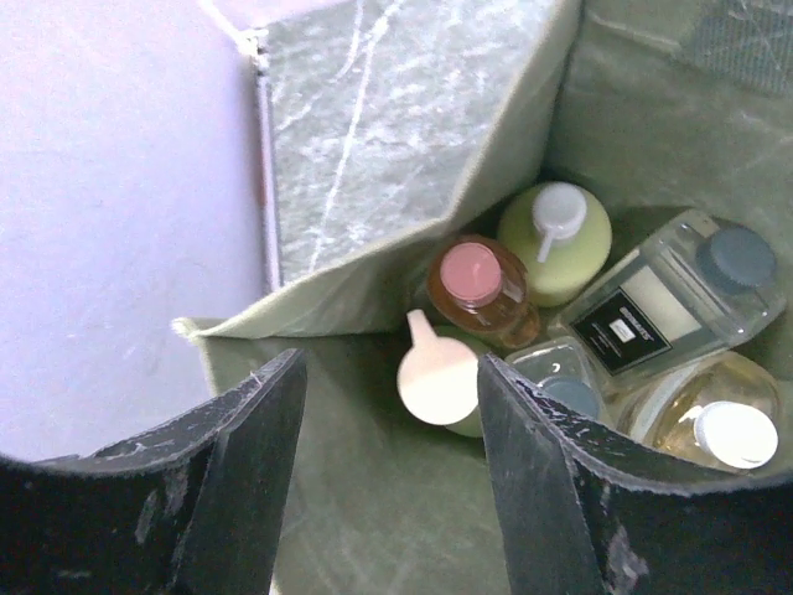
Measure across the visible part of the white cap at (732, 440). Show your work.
Actual span: about 3.1 cm
Edge pixels: (722, 462), (751, 405)
Span in the image = sqrt((751 - 722)^2 + (462 - 405)^2) = 64 px
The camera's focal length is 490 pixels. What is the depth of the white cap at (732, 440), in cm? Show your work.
Depth = focal length * actual span / span in the image = 490 * 3.1 / 64 = 23.7 cm
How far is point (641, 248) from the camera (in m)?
0.280
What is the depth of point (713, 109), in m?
0.195
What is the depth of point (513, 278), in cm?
27.2
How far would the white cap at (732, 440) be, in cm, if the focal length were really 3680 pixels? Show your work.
Depth = focal length * actual span / span in the image = 3680 * 3.1 / 64 = 178.2 cm
